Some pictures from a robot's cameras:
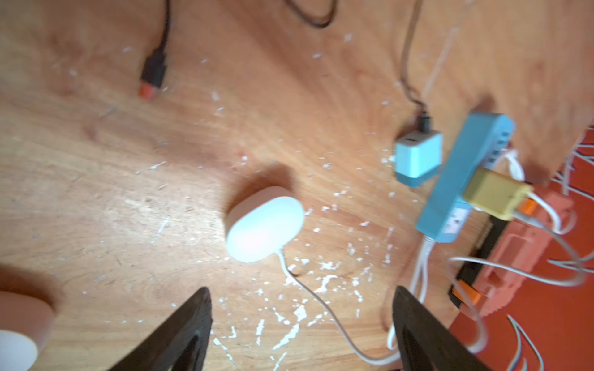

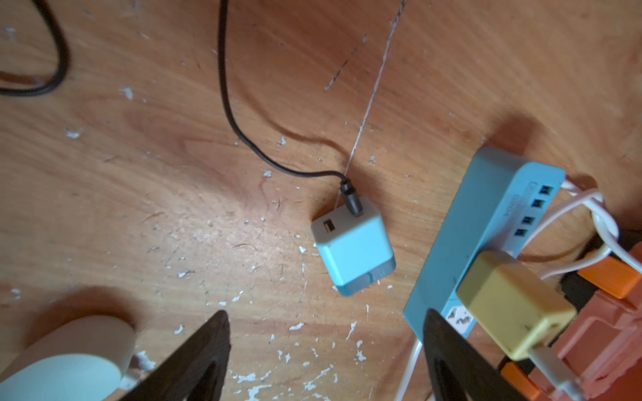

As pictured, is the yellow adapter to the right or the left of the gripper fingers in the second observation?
right
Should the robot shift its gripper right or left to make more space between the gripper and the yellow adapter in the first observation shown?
left
